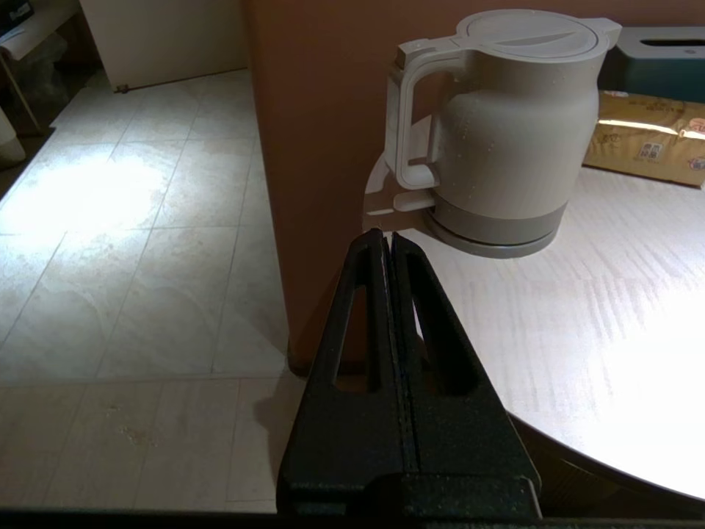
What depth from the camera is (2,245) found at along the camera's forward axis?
5.405ft

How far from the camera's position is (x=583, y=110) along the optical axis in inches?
15.47

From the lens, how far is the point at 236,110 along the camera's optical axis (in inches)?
87.67

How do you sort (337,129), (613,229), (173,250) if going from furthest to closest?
1. (173,250)
2. (337,129)
3. (613,229)

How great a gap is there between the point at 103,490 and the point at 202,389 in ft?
1.047

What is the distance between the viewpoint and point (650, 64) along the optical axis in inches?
23.22

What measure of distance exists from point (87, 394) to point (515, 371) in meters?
1.250

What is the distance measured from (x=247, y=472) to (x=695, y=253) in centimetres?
100.9

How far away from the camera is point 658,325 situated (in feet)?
1.357

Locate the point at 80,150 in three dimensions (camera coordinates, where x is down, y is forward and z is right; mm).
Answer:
(-486, 2008, -1160)

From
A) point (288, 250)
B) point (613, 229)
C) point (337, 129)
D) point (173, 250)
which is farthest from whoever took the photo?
point (173, 250)

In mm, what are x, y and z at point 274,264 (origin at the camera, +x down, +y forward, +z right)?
(1, 1593, -264)

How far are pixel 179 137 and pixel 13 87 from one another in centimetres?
65.3

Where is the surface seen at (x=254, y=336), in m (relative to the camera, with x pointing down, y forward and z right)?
(0.211, 1.394, -0.290)

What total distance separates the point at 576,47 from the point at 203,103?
2167mm

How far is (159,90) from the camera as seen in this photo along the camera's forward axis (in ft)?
7.728

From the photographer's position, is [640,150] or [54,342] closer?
[640,150]

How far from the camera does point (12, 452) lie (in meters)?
1.163

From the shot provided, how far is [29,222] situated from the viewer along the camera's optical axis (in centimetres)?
172.3

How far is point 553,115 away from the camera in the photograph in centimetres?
38.4

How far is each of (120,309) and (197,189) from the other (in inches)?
23.15

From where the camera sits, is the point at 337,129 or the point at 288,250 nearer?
the point at 337,129

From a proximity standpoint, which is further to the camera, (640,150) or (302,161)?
(302,161)
